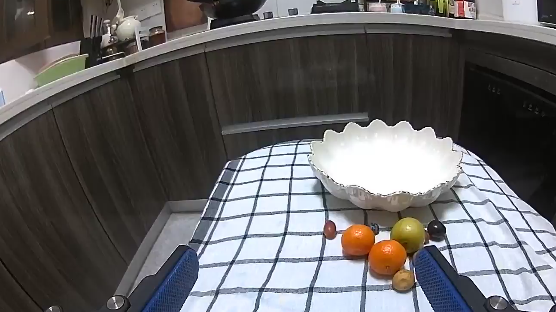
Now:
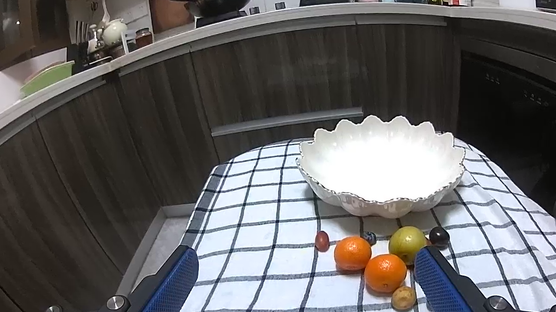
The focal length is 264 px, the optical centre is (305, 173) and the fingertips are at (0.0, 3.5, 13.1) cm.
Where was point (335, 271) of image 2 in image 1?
[342, 256]
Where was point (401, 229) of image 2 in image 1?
[402, 220]
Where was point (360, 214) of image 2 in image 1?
[365, 207]
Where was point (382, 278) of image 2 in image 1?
[384, 260]
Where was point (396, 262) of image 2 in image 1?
[397, 246]
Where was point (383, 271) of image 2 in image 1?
[385, 254]
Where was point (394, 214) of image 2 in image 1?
[396, 207]
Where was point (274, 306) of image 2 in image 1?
[285, 285]
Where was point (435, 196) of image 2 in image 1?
[434, 192]
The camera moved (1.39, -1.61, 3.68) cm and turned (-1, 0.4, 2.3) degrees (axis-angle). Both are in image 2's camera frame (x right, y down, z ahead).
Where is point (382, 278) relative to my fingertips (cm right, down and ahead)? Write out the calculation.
Same point in image 1: (384, 260)
Lens distortion: too large to triangulate
Estimated depth ≈ 25.0 cm
Right of the camera ≈ 7.9 cm
Down from the camera ≈ 10.9 cm
From the fingertips = (right, down, depth) − fingertips = (7.9, 10.9, 25.0) − (0.0, 3.5, 13.1) = (7.9, 7.4, 11.9) cm
Between the fingers? no
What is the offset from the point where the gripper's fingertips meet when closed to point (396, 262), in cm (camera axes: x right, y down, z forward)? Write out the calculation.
Same point in image 1: (397, 246)
Lens distortion: small
Corrected for the turn = (397, 246) rotated by (1, -0.4, -2.3) degrees = (397, 237)
Disparity in y = 237 − 262 = -25 px
Pixels from centre = 237 − 173 = 64 px
Depth = (focal length × move down − pixels from centre × move ahead) ÷ disparity = (264 × (-1.61) − 64 × 3.68) ÷ (-25) = (-425.04 − 235.52) ÷ (-25) = -660.56 ÷ (-25) = 26.4 cm
Right of the camera ≈ 9.8 cm
Down from the camera ≈ 9.7 cm
From the fingertips = (right, down, depth) − fingertips = (9.8, 9.7, 26.4) − (0.0, 3.5, 13.1) = (9.8, 6.2, 13.3) cm
Between the fingers? no
